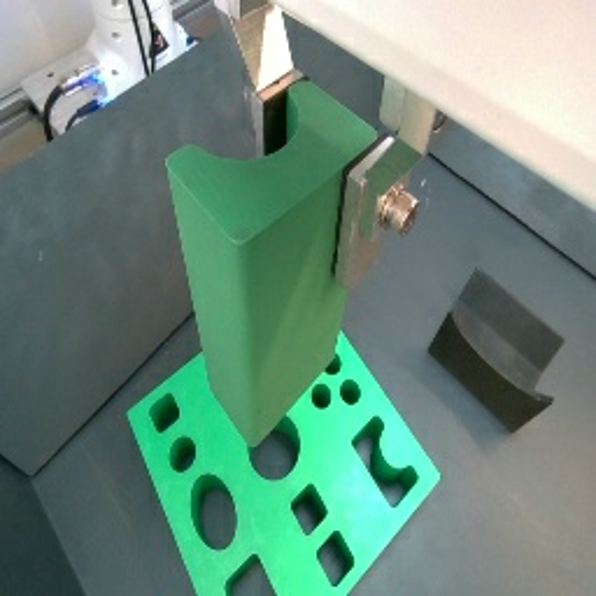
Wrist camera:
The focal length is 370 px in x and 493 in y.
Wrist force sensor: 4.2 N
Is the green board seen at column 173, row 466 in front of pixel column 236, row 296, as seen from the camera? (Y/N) N
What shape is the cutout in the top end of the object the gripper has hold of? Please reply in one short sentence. The cutout is a rounded, roughly half-circle notch.
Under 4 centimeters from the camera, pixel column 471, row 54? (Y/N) N
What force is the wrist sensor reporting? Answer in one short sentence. The wrist force sensor reads 4.2 N.
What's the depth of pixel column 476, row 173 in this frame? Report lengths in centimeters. 58.1 centimeters
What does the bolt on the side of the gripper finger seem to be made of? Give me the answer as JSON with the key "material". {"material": "metal"}
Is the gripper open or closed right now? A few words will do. Closed around a block
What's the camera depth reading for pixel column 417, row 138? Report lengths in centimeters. 10.6 centimeters
